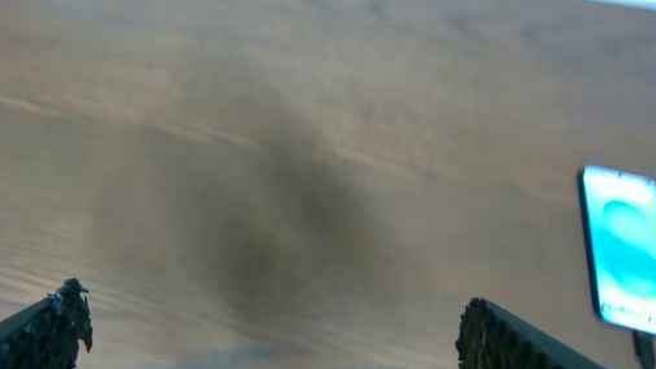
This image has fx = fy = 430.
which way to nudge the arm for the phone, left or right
right
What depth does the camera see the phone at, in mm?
381
